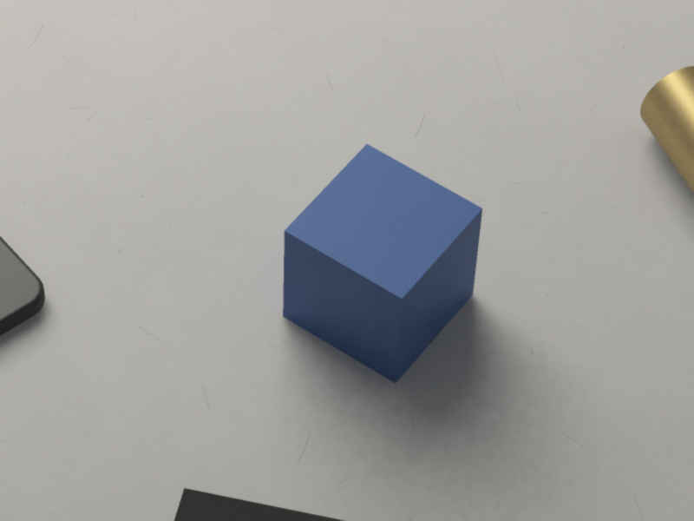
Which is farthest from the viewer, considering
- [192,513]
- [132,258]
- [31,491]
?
[132,258]

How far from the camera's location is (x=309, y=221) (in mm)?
932

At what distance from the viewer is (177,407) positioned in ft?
3.093

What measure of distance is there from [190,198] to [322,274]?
93 millimetres

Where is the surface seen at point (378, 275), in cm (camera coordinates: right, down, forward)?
(1.1, 0.5, 91.8)

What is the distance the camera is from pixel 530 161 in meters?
1.021

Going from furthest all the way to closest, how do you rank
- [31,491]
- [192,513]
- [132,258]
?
[132,258], [31,491], [192,513]

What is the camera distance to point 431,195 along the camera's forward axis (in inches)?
37.06

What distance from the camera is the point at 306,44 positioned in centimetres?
105.7

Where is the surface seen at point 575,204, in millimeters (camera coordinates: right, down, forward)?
(90, -22, 1008)

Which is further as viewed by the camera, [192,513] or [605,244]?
[605,244]

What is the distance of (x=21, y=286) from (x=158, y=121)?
103mm

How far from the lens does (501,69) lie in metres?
1.052

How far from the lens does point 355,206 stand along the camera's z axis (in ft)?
3.075

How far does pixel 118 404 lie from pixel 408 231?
0.124 metres

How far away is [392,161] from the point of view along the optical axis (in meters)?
0.951

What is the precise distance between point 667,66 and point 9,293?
29.0 centimetres

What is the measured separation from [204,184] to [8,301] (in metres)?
0.097

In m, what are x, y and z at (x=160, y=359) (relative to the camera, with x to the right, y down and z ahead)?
(-0.070, 0.037, 0.956)

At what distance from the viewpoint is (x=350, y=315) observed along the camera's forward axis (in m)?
0.940

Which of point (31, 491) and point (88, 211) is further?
point (88, 211)

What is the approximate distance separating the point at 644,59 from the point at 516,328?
0.497 ft

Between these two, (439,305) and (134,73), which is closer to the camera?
(439,305)
